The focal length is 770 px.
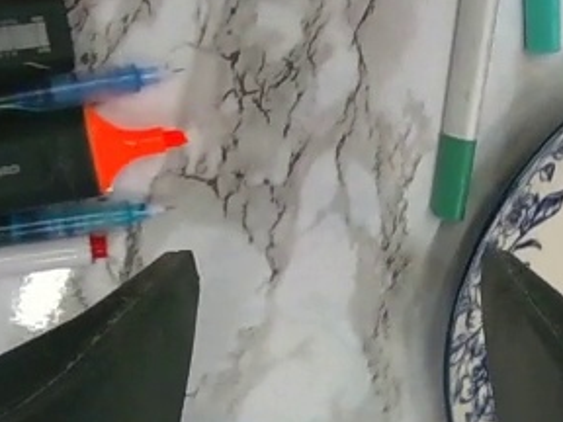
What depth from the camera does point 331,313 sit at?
282mm

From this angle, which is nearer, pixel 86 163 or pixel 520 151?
pixel 86 163

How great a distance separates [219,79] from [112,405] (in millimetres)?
158

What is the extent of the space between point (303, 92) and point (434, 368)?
123mm

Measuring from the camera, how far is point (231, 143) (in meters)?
0.253

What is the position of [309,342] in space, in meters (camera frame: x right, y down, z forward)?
(0.011, 0.048, 0.284)

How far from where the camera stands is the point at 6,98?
0.226 meters

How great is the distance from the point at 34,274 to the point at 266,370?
8.7 cm

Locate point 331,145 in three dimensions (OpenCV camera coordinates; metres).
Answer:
(0.017, -0.022, 0.261)

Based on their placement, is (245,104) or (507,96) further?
(507,96)

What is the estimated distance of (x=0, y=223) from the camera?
9.39 inches

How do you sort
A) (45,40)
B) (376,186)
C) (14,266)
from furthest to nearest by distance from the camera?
(376,186) > (14,266) > (45,40)

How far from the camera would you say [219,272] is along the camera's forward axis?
0.875ft

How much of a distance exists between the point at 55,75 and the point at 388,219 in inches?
4.78

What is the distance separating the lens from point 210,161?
25.4cm

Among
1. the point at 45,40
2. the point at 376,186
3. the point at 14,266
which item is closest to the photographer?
the point at 45,40

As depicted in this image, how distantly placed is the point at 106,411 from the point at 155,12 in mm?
160

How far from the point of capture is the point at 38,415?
0.268ft

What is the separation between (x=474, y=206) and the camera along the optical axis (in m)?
0.281

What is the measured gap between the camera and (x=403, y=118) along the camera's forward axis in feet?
0.868

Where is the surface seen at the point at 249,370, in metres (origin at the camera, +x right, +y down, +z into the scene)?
(-0.011, 0.057, 0.281)
